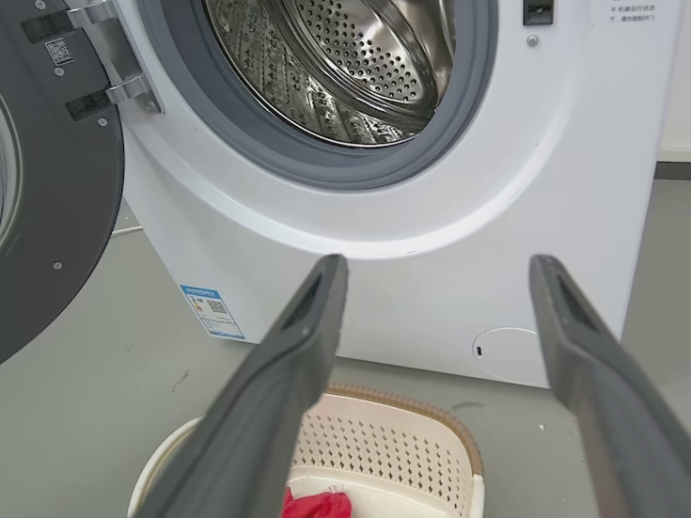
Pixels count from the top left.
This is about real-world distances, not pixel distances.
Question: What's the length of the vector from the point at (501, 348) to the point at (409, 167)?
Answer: approximately 259 millimeters

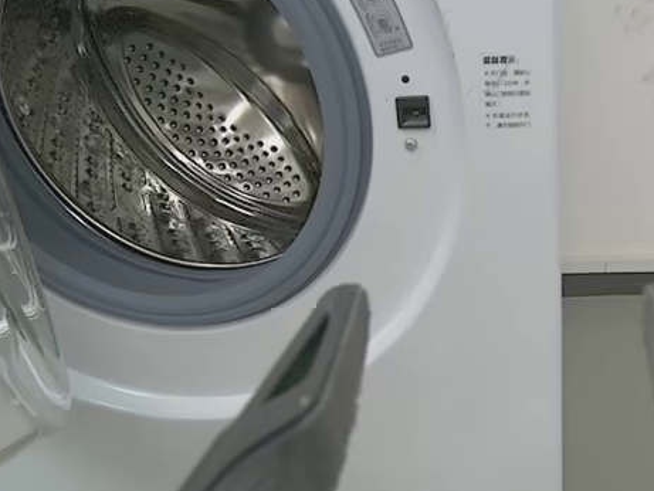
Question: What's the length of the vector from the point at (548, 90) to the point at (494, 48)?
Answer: approximately 41 millimeters

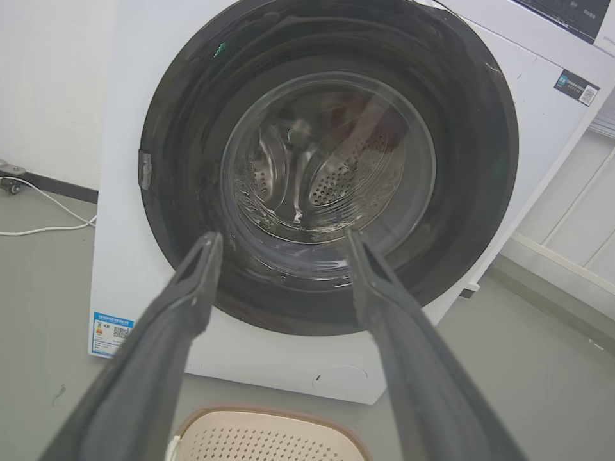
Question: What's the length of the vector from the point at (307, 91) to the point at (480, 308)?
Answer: approximately 1291 millimeters

